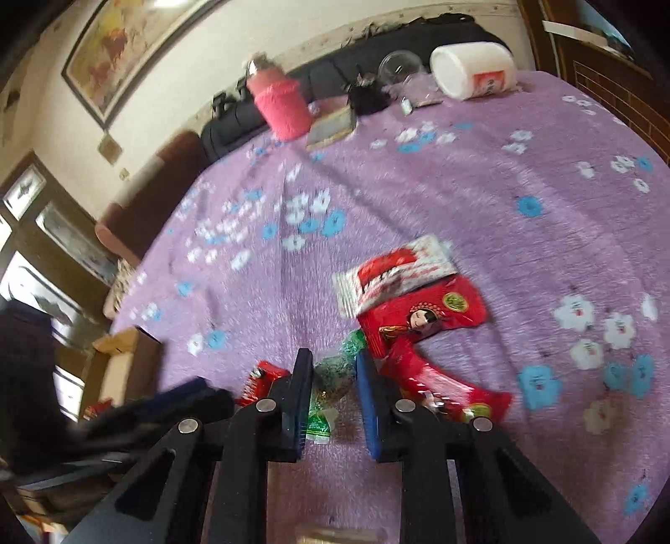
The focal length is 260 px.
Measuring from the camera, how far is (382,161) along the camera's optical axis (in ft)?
0.790

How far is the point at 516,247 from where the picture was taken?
130mm

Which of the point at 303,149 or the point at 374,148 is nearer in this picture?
the point at 374,148

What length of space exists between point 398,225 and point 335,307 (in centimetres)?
7.5

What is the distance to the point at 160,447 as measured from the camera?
0.052 meters

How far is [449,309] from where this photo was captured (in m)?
0.122

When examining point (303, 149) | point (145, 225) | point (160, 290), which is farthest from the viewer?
point (145, 225)

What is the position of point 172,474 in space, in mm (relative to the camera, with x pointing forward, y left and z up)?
(44, 41, -48)

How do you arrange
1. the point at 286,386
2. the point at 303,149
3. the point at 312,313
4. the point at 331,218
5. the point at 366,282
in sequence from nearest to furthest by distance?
the point at 286,386, the point at 366,282, the point at 312,313, the point at 331,218, the point at 303,149

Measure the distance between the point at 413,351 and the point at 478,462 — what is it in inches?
2.83

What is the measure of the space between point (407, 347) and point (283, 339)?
8.8 centimetres

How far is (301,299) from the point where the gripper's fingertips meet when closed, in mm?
67

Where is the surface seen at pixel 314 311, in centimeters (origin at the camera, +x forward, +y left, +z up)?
(17.6, 1.1, -1.5)

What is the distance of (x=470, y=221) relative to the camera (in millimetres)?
156

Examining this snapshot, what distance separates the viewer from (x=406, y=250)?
0.153 m

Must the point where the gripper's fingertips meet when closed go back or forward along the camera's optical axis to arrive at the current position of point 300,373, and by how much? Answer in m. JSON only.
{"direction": "back", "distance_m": 0.030}

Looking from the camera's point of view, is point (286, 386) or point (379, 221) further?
point (379, 221)

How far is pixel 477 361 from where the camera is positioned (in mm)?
112

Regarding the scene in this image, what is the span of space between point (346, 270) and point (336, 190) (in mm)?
93

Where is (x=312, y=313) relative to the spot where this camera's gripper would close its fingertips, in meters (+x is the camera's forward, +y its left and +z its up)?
(0.047, 0.014, 0.020)

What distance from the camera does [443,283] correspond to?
0.134 meters

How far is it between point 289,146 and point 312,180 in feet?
0.630

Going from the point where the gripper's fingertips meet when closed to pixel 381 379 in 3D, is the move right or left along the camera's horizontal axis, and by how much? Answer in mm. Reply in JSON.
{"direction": "right", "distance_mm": 19}

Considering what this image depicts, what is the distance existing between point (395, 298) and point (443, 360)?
1.71 inches

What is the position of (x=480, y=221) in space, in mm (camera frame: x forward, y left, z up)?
(152, -104, 47)

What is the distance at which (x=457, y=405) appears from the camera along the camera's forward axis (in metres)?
0.092
